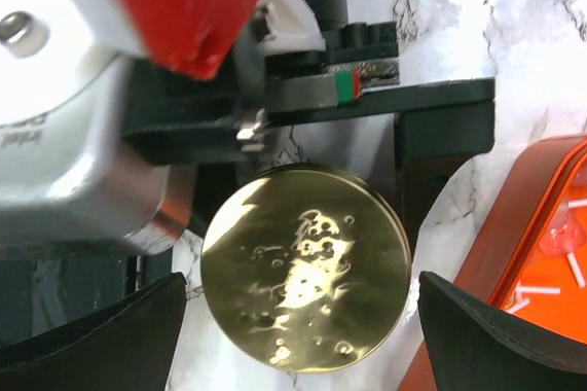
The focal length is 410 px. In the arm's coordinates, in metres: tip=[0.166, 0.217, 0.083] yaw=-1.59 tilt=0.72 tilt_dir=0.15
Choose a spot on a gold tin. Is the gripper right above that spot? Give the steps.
Gold tin: pixel (307, 257)
Where the gripper would land: (302, 279)
Offset right in the image ≈ 0.002 m
Offset up in the image ≈ 0.008 m
Image right, in the arm's axes = (cos(yaw), sin(yaw)) = (cos(-1.59), sin(-1.59)) = (-0.019, -1.000)
Image up, in the arm's axes = (-sin(yaw), cos(yaw)) = (1.000, -0.019)
Move = offset right × image right + offset up × image up = 0.002 × (-0.019, -1.000) + 0.008 × (1.000, -0.019) = (0.008, -0.002) m
New position = tip + move = (0.166, 0.217) + (0.008, -0.002) = (0.174, 0.215) m
Length of the move = √(0.008² + (-0.002)²) = 0.008 m
Lined up (within 0.02 m)? 0.008 < 0.02, so yes
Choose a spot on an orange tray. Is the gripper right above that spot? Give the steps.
Orange tray: pixel (500, 260)
Where the gripper would land: (302, 279)
Offset right in the image ≈ 0.078 m
Offset up in the image ≈ 0.002 m
Image right, in the arm's axes = (cos(yaw), sin(yaw)) = (cos(-1.59), sin(-1.59)) = (-0.019, -1.000)
Image up, in the arm's axes = (-sin(yaw), cos(yaw)) = (1.000, -0.019)
Move = offset right × image right + offset up × image up = 0.078 × (-0.019, -1.000) + 0.002 × (1.000, -0.019) = (0.001, -0.078) m
New position = tip + move = (0.166, 0.217) + (0.001, -0.078) = (0.167, 0.139) m
Length of the move = √(0.001² + (-0.078)²) = 0.078 m
Lined up (within 0.02 m)? 0.078 ≥ 0.02, so no
